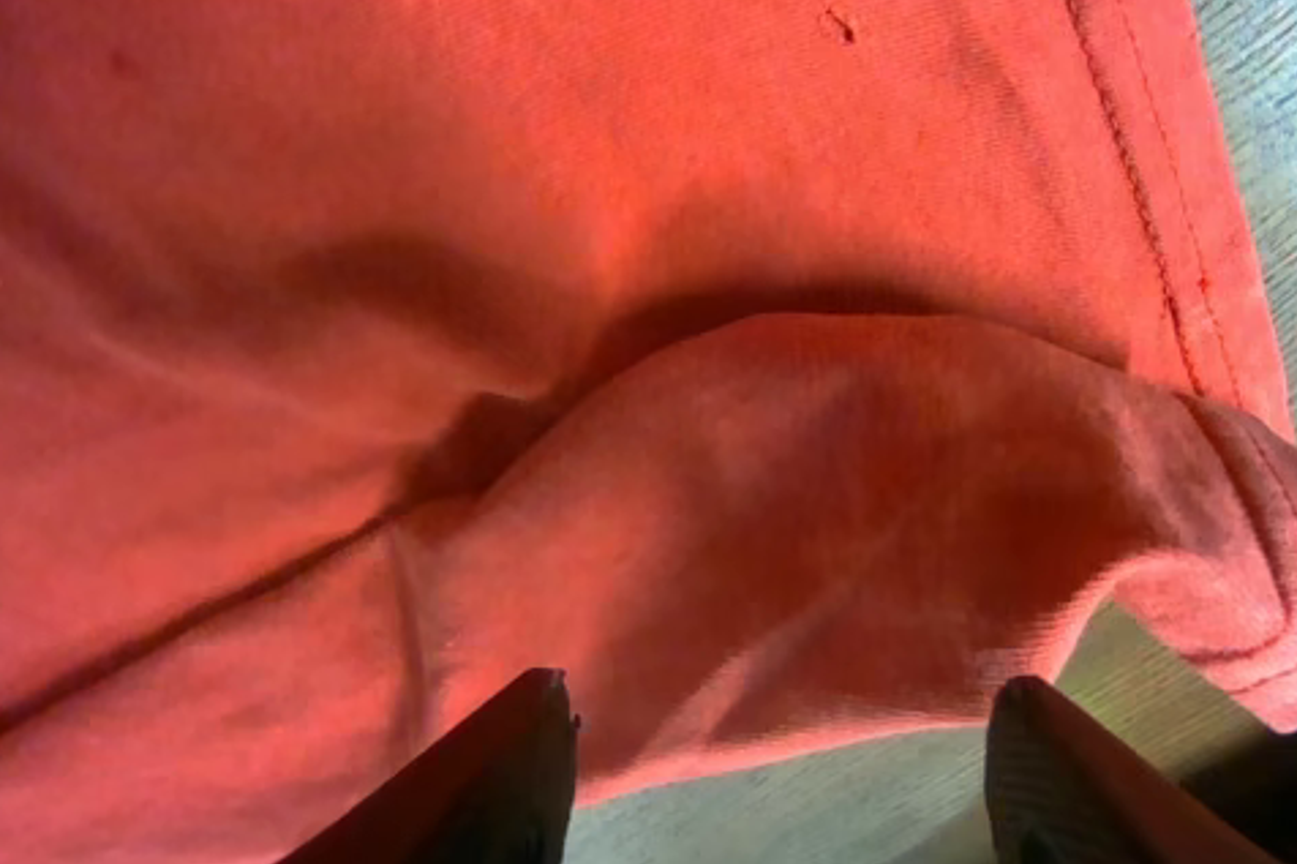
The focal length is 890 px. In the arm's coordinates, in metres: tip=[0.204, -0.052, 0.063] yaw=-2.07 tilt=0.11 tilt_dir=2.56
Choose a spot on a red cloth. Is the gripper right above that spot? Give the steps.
Red cloth: at (464, 213)
Where the gripper would land: (782, 492)
Gap right in the image ≈ -0.053 m
Gap up in the image ≈ 0.028 m
Image right, in the arm's axes = (cos(yaw), sin(yaw)) = (cos(-2.07), sin(-2.07)) = (-0.479, -0.878)
Image up, in the arm's axes = (-sin(yaw), cos(yaw)) = (0.878, -0.479)
Move = gap right * image right + gap up * image up = -0.053 * (-0.479, -0.878) + 0.028 * (0.878, -0.479) = (0.050, 0.033) m
Target = tip + move = (0.204, -0.052) + (0.050, 0.033) = (0.254, -0.019) m
Distance to move = sqrt(0.050^2 + 0.033^2) = 0.060 m
Lined up (within 0.02 m)? 0.060 >= 0.02, so no
